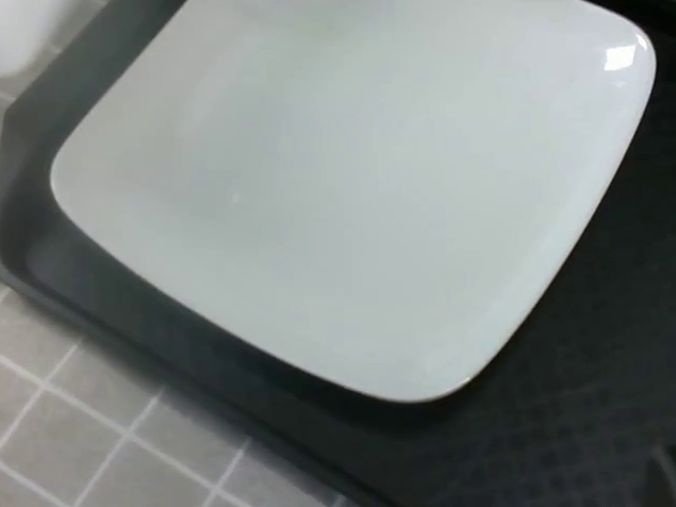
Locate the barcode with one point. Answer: no barcode in view
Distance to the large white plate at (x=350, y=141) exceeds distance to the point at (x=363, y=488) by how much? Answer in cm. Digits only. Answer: 8.4
